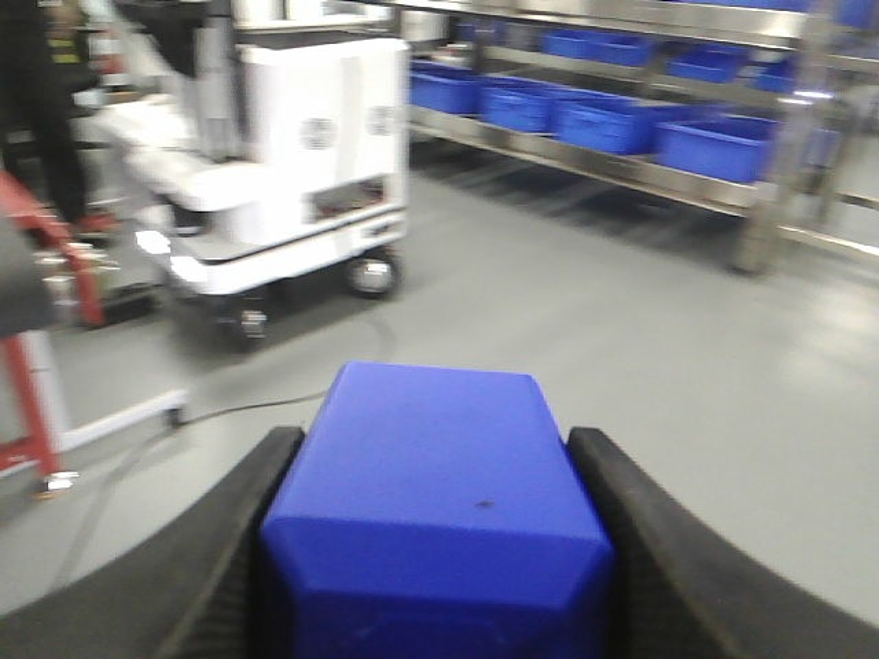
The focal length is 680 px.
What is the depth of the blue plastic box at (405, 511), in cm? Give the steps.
True span ~ 4.5 cm
Opposite edges: (269, 511), (595, 511)
Span in pixels = 595 - 269 = 326 px
Distance from the camera = focal length * true span / span in pixels = 680 * 4.5 / 326 = 9.4 cm
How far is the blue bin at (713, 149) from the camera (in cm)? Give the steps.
True span ~ 38.1 cm
Opposite edges: (659, 149), (772, 149)
Span in pixels = 772 - 659 = 113 px
Distance from the camera = focal length * true span / span in pixels = 680 * 38.1 / 113 = 229.3 cm
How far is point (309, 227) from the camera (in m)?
1.96
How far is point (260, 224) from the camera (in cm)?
183.3
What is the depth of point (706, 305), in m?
2.35
